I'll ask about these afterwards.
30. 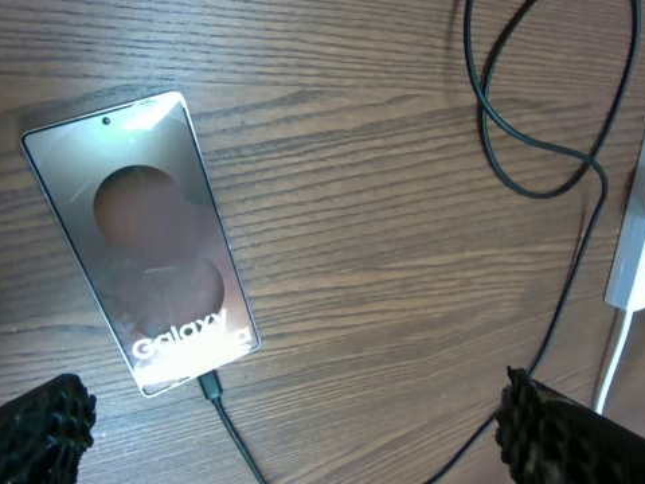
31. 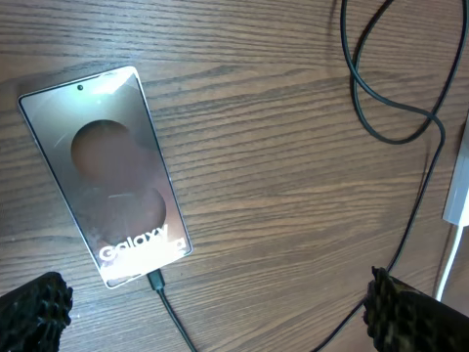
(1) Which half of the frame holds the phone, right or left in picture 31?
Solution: Left.
